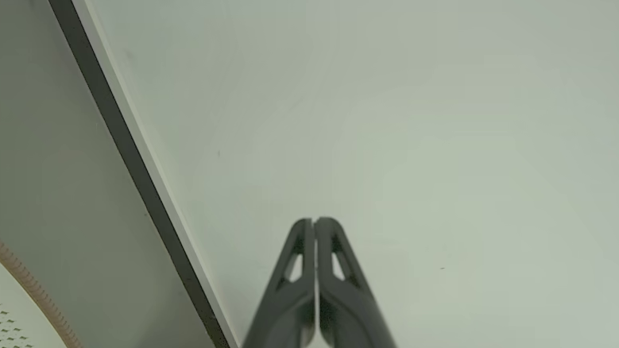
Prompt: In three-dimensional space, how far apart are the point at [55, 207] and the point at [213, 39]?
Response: 37.1 centimetres

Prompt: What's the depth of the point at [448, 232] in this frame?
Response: 77.2 centimetres

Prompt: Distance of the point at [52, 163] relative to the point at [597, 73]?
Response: 87.3 centimetres

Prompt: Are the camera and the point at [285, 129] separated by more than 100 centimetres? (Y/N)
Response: N

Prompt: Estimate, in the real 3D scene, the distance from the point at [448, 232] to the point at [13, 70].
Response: 79.0 centimetres

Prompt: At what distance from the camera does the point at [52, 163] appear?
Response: 60.8 centimetres

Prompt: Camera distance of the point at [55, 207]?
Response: 60.0 centimetres

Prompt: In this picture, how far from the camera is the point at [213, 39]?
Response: 65.1 centimetres

